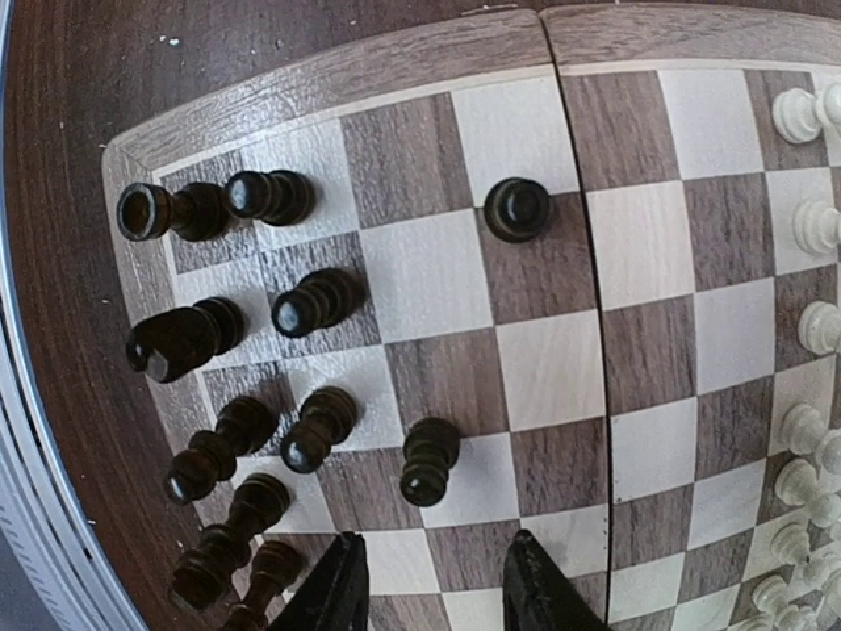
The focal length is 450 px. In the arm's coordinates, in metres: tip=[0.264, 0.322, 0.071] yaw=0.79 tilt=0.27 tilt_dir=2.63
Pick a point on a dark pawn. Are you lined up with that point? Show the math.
Dark pawn: at (430, 447)
Spot straight below the gripper: (441, 481)
Error right in the image ~ -0.001 m
Error up in the image ~ 0.018 m
Image right, in the arm's axes = (cos(yaw), sin(yaw)) = (cos(0.79), sin(0.79)) = (0.704, 0.710)
Image up, in the arm's axes = (-sin(yaw), cos(yaw)) = (-0.710, 0.704)
Move = error right * image right + error up * image up = -0.001 * (0.704, 0.710) + 0.018 * (-0.710, 0.704) = (-0.013, 0.012) m
New position = tip + move = (0.264, 0.322) + (-0.013, 0.012) = (0.251, 0.334) m
Distance to move = sqrt((-0.013)**2 + 0.012**2) = 0.018 m
Lined up (within 0.02 m)? 0.018 < 0.02, so yes
